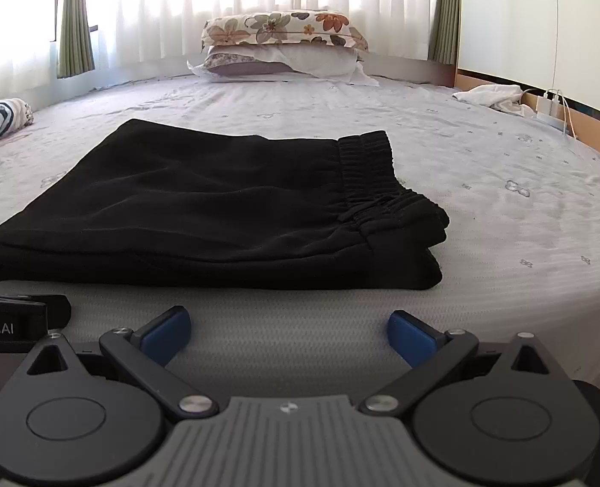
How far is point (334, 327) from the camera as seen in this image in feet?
0.49

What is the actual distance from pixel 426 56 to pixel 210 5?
1.29 meters

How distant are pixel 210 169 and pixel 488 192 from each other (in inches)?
11.62

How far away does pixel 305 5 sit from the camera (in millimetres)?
1393

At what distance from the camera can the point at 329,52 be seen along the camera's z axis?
1171 millimetres

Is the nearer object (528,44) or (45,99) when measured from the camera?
(528,44)

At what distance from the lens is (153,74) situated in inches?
61.49

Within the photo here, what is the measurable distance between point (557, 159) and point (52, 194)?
2.554 feet

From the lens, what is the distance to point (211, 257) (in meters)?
0.16

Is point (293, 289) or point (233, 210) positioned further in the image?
point (233, 210)

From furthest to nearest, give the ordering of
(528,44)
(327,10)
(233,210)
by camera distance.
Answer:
(327,10)
(528,44)
(233,210)

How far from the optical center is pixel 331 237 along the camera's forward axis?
17.2cm

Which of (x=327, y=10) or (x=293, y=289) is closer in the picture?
(x=293, y=289)

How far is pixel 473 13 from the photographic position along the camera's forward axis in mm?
1148

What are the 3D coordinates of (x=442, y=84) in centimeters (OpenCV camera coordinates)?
(87.2, -95.2, 161.6)

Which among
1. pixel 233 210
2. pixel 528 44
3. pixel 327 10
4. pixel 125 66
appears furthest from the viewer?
pixel 125 66

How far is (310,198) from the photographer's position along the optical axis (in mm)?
234

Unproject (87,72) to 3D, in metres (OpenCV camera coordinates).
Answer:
(-1.329, -1.064, 1.455)

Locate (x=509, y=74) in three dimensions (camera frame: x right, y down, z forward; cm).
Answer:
(92.8, -72.9, 102.7)

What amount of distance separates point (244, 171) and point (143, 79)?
183.1 cm

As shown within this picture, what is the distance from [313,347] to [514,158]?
1.630 feet

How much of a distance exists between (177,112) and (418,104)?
0.67 meters

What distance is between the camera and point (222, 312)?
157 mm
